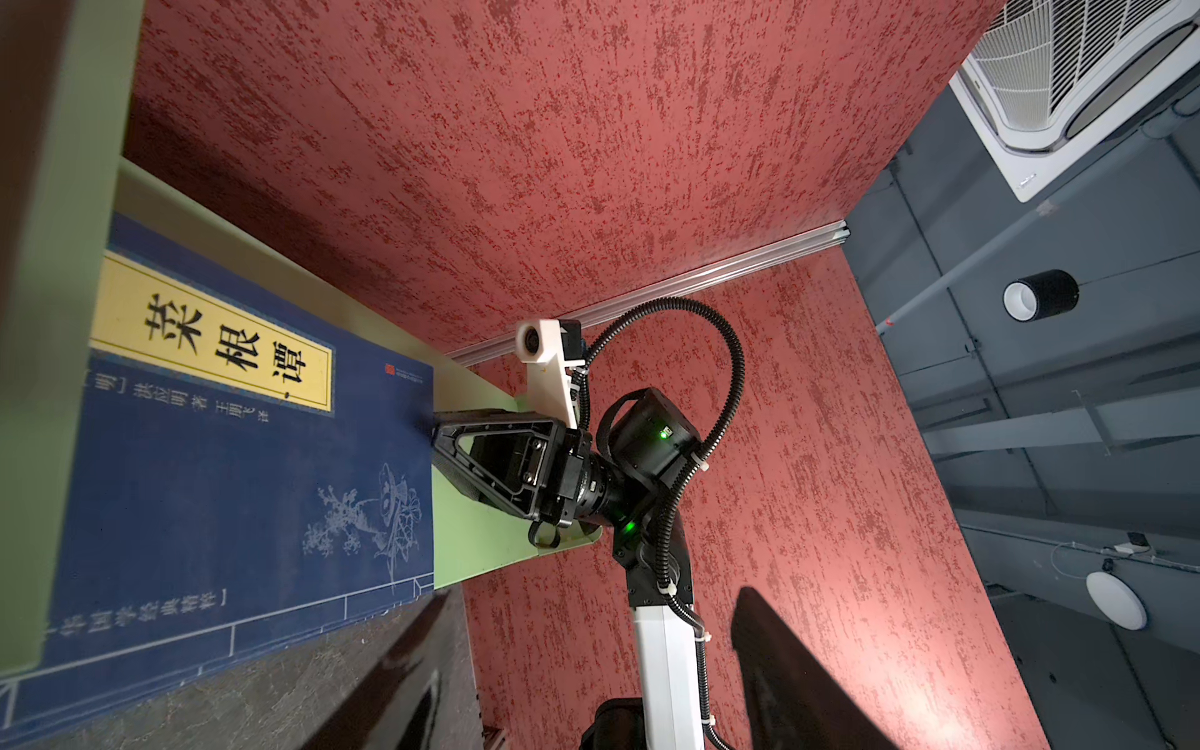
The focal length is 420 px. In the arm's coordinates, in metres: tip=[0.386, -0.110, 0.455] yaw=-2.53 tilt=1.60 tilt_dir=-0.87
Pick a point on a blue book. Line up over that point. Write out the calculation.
Blue book: pixel (247, 527)
Going straight down, the gripper lands at: (137, 736)
Error right in the picture ≈ -0.022 m, after correcting for the viewing angle (in raw pixels, the point is right of the landing spot)
Error up in the picture ≈ 0.049 m
Picture right, in the arm's axes = (cos(yaw), sin(yaw)) = (cos(-2.53), sin(-2.53)) = (-0.819, -0.574)
Picture up, in the arm's axes = (-sin(yaw), cos(yaw)) = (0.574, -0.819)
Move = error right × picture right + error up × picture up = -0.022 × (-0.819, -0.574) + 0.049 × (0.574, -0.819) = (0.046, -0.028) m
New position = tip + move = (0.386, -0.110) + (0.046, -0.028) = (0.432, -0.138) m
Distance to move = √(0.046² + (-0.028)²) = 0.054 m
Lined up to begin with (within 0.02 m)? 0.054 ≥ 0.02, so no
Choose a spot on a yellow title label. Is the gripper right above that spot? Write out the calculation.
Yellow title label: pixel (160, 324)
Going straight down, the gripper lands at: (137, 736)
Error right in the picture ≈ -0.090 m, after correcting for the viewing angle (in raw pixels, the point is right of the landing spot)
Error up in the picture ≈ 0.062 m
Picture right, in the arm's axes = (cos(yaw), sin(yaw)) = (cos(-2.53), sin(-2.53)) = (-0.819, -0.574)
Picture up, in the arm's axes = (-sin(yaw), cos(yaw)) = (0.574, -0.819)
Move = error right × picture right + error up × picture up = -0.090 × (-0.819, -0.574) + 0.062 × (0.574, -0.819) = (0.109, 0.001) m
New position = tip + move = (0.386, -0.110) + (0.109, 0.001) = (0.495, -0.109) m
Distance to move = √(0.109² + 0.001²) = 0.109 m
Lined up (within 0.02 m)? 0.109 ≥ 0.02, so no
